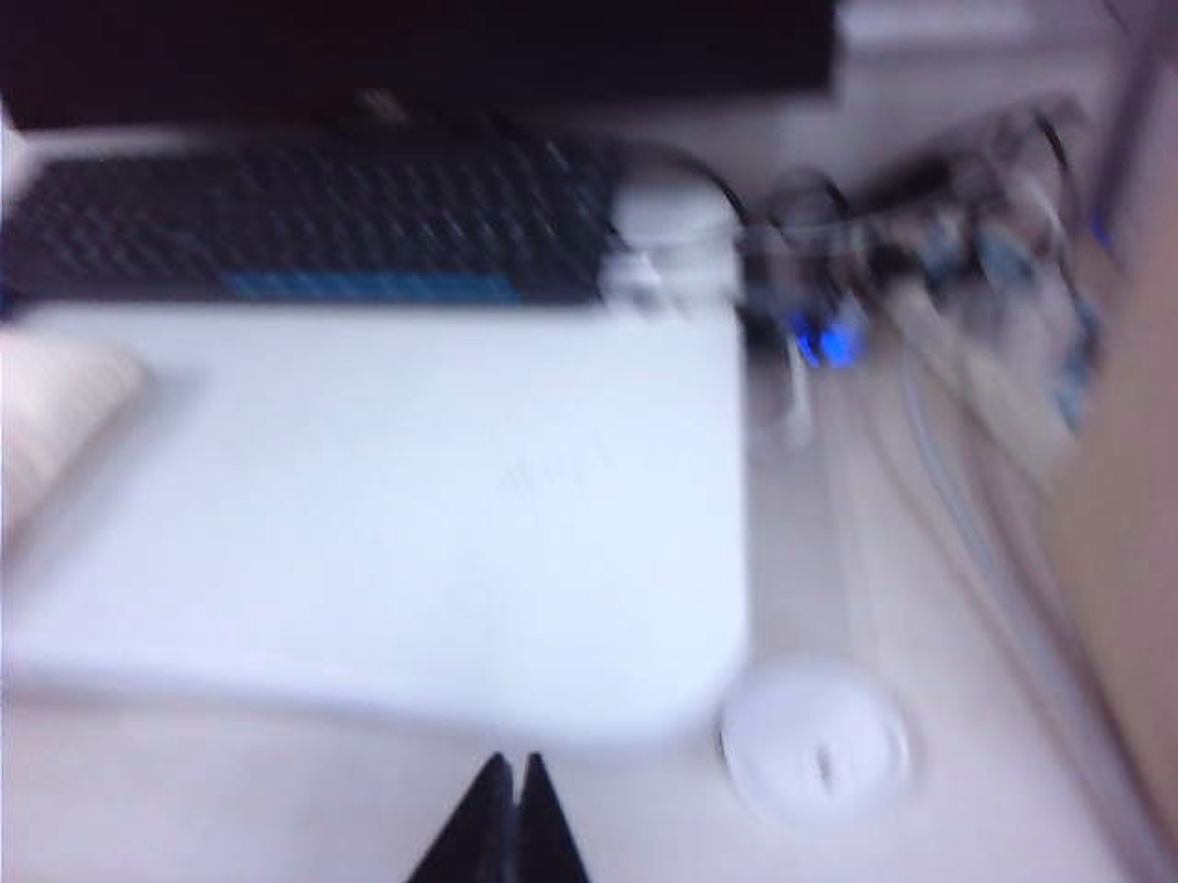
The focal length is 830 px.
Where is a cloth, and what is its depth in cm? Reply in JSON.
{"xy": [56, 433], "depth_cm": 39.5}
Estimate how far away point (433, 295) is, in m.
0.49
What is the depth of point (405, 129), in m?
0.53
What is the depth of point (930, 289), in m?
0.51
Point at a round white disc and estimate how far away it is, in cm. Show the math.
Pixel: (814, 745)
Edges: (724, 760), (902, 715)
Size in pixels = √((902 - 724)² + (760 - 715)²) = 184 px
Physical size ≈ 7.2 cm
Depth = focal length × physical size / size in pixels = 830 × 7.2 / 184 = 32.5 cm
